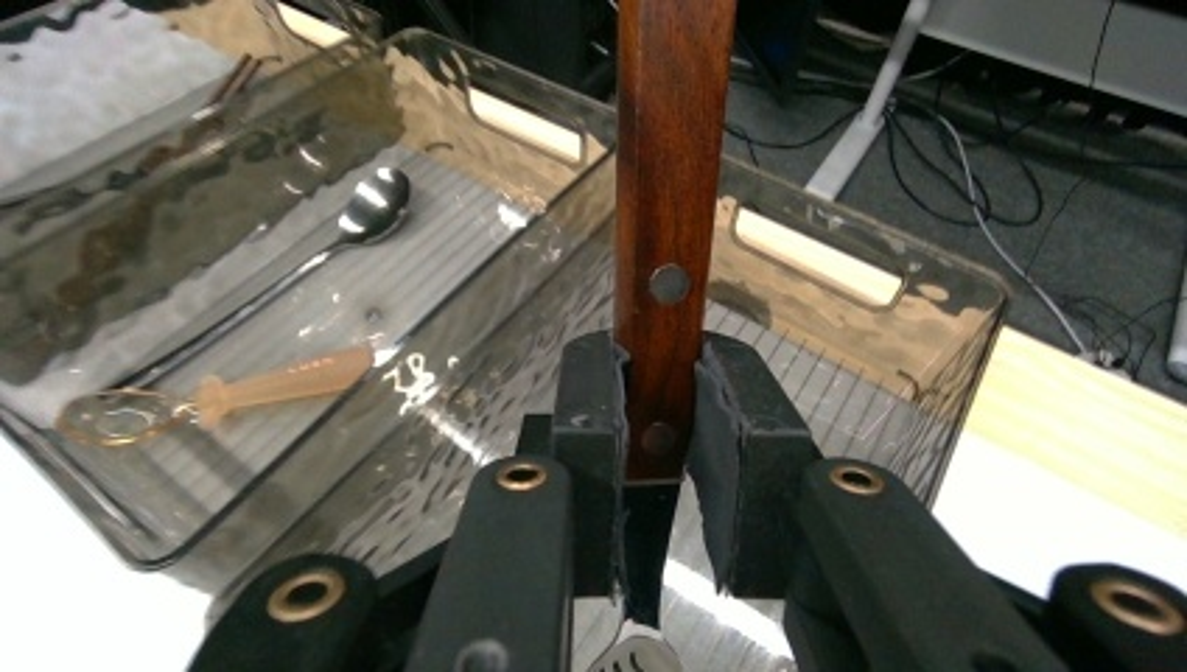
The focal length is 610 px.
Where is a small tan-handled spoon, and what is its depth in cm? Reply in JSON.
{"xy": [222, 396], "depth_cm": 27.2}
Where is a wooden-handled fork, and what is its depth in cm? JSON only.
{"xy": [670, 211], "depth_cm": 8.2}
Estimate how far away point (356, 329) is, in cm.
30.9
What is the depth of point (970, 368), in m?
0.225
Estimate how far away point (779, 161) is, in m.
1.434
